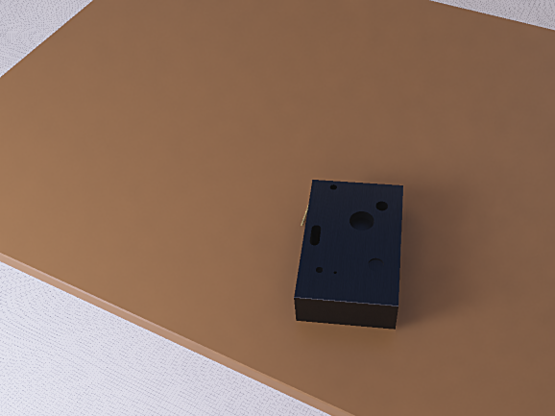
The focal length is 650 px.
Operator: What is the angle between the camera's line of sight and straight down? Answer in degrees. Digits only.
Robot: 40
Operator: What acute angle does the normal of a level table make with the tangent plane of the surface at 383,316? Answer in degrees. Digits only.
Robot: 0
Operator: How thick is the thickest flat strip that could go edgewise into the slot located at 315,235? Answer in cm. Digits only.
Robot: 1.3
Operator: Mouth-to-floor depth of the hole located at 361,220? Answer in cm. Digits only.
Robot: 1.5
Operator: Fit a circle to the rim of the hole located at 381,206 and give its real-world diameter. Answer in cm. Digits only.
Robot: 1.7
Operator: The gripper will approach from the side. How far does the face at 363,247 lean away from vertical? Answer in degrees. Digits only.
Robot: 90
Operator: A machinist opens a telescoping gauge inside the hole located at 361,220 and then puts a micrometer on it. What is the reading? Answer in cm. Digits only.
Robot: 3.3
